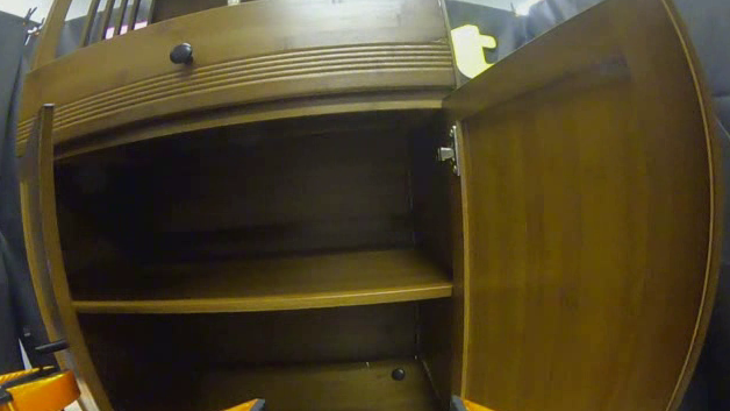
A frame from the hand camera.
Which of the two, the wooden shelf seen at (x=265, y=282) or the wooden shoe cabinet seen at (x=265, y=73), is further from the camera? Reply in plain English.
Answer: The wooden shelf, I'd say.
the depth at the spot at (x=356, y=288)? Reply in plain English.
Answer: I'd say 42.3 cm.
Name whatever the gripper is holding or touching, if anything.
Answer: Nothing that can be seen
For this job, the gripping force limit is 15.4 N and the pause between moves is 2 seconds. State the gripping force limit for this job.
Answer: The gripping force limit is 15.4 N.
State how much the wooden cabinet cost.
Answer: Can't tell from the photo
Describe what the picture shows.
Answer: A brown wooden cabinet stands with its doors open, showing a nearly bare interior with a shelf, below a closed drawer with a dark round knob.
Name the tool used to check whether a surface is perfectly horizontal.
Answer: A spirit level
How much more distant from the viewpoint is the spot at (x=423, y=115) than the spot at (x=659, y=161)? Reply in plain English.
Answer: By about 31.1 cm.
